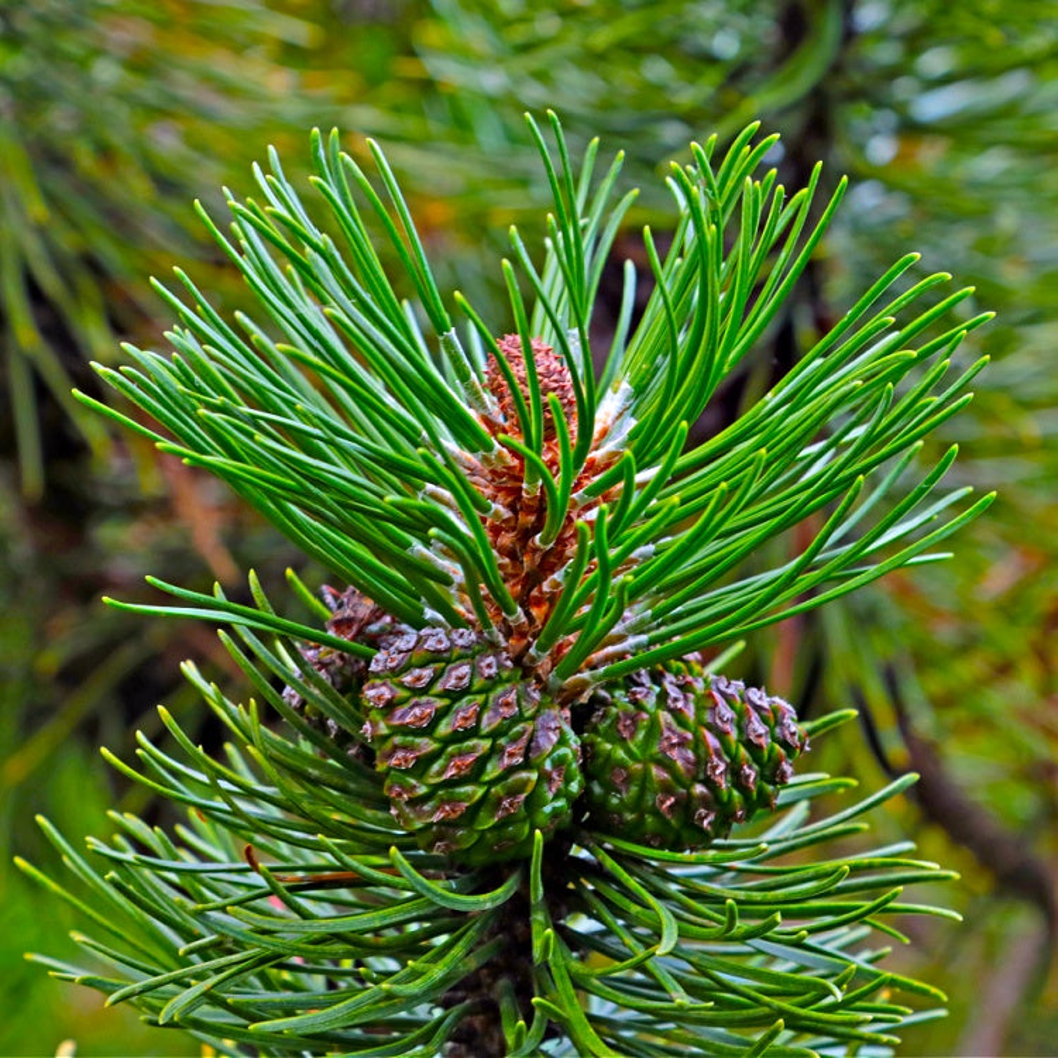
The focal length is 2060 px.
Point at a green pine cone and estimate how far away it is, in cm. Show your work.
Position in the image: (467, 746)
Endpoints: (394, 642), (532, 837)
Size in the image = √((532 − 394)² + (837 − 642)²) = 239 px
True size ≈ 3.5 cm
Depth = focal length × true size / size in the image = 2060 × 3.5 / 239 = 30.2 cm
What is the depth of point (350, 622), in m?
0.320
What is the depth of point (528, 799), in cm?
30.0
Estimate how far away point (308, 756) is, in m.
0.316
